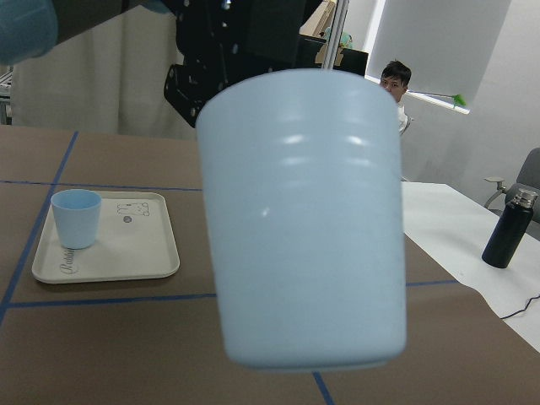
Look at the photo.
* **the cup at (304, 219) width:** 2.7 inches
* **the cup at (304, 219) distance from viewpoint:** 4.7 inches
